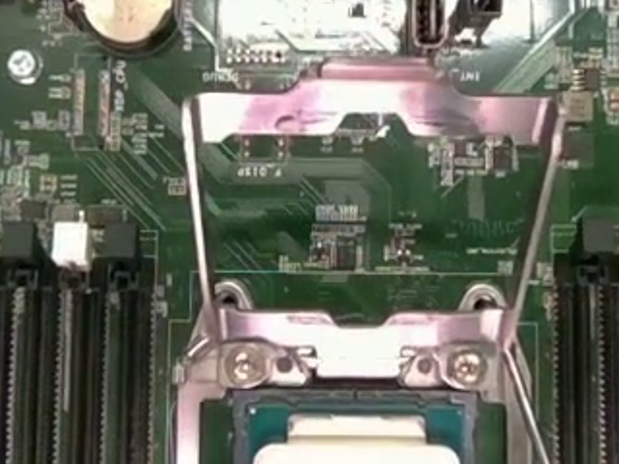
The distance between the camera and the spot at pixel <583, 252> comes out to 15.2 centimeters.
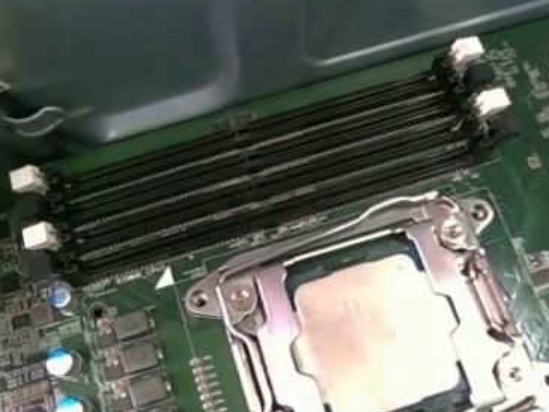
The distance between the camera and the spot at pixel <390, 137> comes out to 20.4 centimeters.
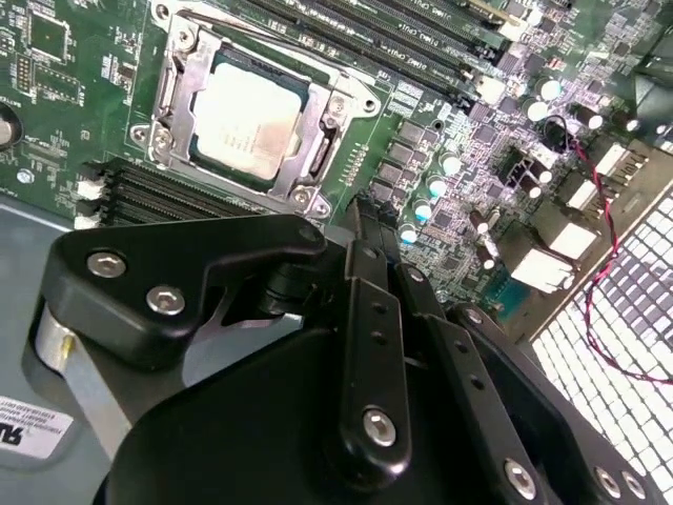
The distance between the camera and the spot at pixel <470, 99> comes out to 16.8 centimeters.
